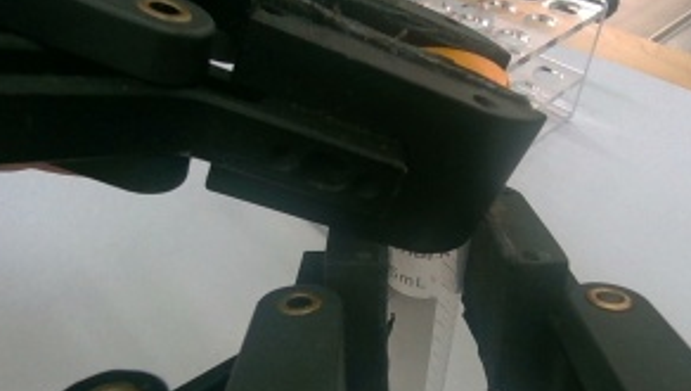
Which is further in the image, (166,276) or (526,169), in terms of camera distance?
(526,169)

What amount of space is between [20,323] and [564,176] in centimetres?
26.6

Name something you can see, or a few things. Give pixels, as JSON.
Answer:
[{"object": "clear tube", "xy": [417, 356]}]

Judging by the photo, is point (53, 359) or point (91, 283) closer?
point (53, 359)

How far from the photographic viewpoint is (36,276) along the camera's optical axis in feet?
0.781

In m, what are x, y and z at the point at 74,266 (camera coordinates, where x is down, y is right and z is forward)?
(0.033, -0.122, 0.241)

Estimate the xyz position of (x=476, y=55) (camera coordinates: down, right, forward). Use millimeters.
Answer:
(-21, 20, 79)

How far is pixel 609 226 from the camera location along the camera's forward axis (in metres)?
0.244

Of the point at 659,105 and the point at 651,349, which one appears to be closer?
the point at 651,349

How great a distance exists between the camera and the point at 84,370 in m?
0.202

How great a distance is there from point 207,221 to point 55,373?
91mm

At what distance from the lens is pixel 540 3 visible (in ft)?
0.881

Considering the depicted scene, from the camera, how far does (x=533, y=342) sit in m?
0.088

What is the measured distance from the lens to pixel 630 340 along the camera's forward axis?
0.070m

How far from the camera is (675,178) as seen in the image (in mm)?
268

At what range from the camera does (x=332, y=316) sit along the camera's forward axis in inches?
3.16

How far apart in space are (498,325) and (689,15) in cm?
246.8

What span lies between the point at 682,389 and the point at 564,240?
0.189 m
